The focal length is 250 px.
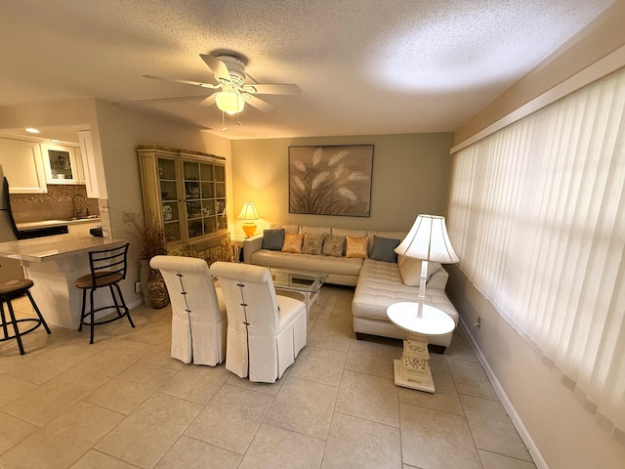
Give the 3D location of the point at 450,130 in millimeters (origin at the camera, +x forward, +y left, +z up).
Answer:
(3861, -2115, 1592)

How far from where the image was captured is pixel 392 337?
8.56ft

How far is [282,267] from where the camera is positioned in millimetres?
4051

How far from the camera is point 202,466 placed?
141cm

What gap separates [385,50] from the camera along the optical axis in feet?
5.33

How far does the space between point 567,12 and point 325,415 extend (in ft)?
8.82

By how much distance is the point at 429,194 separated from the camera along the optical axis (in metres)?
4.16

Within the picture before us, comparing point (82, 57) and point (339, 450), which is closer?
point (339, 450)

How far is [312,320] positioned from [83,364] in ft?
7.11

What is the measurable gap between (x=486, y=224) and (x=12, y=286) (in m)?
4.41

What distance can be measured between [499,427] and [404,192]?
3269 millimetres

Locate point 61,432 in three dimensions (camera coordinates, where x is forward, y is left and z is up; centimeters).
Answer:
(159, 159, -125)

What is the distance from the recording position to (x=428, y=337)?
2.38 m

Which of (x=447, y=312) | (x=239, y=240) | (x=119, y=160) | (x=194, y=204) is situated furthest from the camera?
(x=239, y=240)

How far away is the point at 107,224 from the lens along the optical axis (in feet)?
9.57

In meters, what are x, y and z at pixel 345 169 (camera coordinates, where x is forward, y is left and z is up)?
(4.40, -0.57, 1.13)

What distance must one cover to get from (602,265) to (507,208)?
0.98 meters

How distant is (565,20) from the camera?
130 centimetres

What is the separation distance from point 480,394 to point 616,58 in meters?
2.19

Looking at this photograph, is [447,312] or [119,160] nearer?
[447,312]

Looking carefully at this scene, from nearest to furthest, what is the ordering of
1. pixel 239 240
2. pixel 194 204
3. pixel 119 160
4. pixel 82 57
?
pixel 82 57 < pixel 119 160 < pixel 194 204 < pixel 239 240

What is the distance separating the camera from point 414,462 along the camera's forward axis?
57.7 inches
